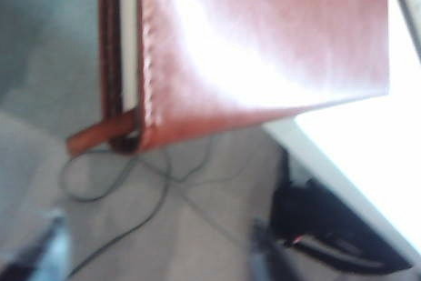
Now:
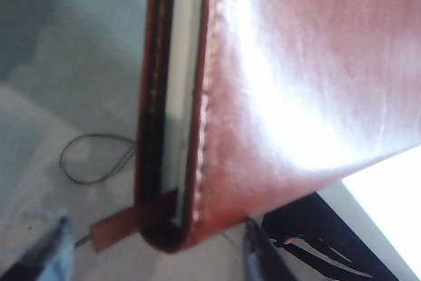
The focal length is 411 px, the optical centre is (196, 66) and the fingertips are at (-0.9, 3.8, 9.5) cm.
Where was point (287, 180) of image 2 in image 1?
[234, 108]
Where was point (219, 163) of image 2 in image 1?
[166, 79]
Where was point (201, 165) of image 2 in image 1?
[149, 79]
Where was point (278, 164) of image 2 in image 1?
[222, 92]
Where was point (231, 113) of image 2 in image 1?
[170, 39]
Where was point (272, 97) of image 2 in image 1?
[208, 31]
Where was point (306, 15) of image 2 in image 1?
out of view
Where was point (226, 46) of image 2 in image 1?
out of view
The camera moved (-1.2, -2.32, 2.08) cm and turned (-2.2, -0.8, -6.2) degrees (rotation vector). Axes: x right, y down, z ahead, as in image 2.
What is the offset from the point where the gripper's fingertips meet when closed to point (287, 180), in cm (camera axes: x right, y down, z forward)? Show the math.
Same point in image 1: (234, 108)
Lens distortion: small
With the camera's turn undone = (234, 108) rotated by (2.2, 0.8, 6.2) degrees = (236, 96)
Shift in y = 96 - 180 = -84 px
Pixels from centre = 96 - 66 = 30 px
Depth = (focal length * move down - pixels from centre * move ahead) / shift = (411 * (-2.32) - 30 * 2.08) / (-84) = (-953.52 - 62.4) / (-84) = -1015.92 / (-84) = 12.1 cm
Right of the camera = (x - centre x) * depth / focal length = (287 - 196) * 12.1 / 411 = 2.7 cm
Down from the camera = (y - centre y) * depth / focal length = (180 - 66) * 12.1 / 411 = 3.4 cm
Offset = (right, down, depth) - fingertips = (2.7, 3.4, 12.1) - (-0.9, 3.8, 9.5) = (3.6, -0.4, 2.6) cm
Between the fingers? no
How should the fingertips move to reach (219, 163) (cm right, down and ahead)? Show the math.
Same point in image 1: (166, 79)
Lens distortion: small
With the camera's turn undone = (166, 79) rotated by (2.2, 0.8, 6.2) degrees = (171, 60)
Shift in y = 60 - 163 = -103 px
Pixels from centre = 60 - 66 = -6 px
Depth = (focal length * move down - pixels from centre * move ahead) / shift = (411 * (-2.32) - (-6) * 2.08) / (-103) = (-953.52 - (-12.48)) / (-103) = -941.04 / (-103) = 9.1 cm
Right of the camera = (x - centre x) * depth / focal length = (219 - 196) * 9.1 / 411 = 0.5 cm
Down from the camera = (y - centre y) * depth / focal length = (163 - 66) * 9.1 / 411 = 2.1 cm
Offset = (right, down, depth) - fingertips = (0.5, 2.1, 9.1) - (-0.9, 3.8, 9.5) = (1.4, -1.7, -0.4) cm
Between the fingers? maybe
